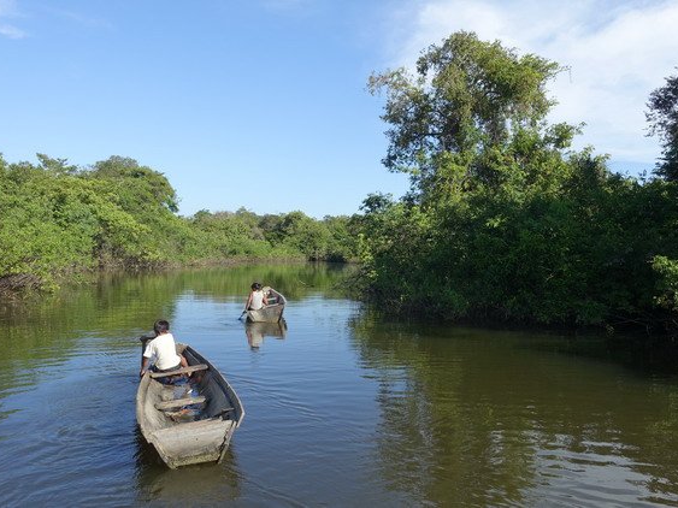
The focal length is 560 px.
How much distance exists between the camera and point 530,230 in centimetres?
1708

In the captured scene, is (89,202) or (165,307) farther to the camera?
(89,202)

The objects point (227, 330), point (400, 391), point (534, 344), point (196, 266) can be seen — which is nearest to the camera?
point (400, 391)

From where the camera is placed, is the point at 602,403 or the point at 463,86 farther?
the point at 463,86

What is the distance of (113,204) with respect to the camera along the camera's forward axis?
4631cm

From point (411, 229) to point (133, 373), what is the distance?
1310 cm

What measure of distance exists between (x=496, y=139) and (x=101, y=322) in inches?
792

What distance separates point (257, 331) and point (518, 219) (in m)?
8.84

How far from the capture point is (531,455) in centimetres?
724

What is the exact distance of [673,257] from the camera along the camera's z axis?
13180mm

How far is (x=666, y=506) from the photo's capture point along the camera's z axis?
5856 millimetres

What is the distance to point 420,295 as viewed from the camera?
19.9 metres

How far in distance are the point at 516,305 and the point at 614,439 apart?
950 cm

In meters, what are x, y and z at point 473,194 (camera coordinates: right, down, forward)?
(5.06, -2.24, 21.17)

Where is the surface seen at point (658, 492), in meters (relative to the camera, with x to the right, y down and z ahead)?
(3.48, 2.61, 6.17)

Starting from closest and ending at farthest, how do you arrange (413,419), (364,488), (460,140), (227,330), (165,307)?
(364,488), (413,419), (227,330), (165,307), (460,140)

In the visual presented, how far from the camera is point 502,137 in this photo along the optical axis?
28038 mm

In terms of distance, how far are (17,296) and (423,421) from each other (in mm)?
21172

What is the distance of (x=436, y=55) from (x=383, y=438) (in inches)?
946

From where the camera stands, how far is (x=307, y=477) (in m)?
6.48

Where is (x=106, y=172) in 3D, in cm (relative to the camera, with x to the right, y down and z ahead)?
(-2627, -919, 6314)

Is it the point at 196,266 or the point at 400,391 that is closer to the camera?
the point at 400,391

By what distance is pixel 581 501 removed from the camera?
19.5 ft
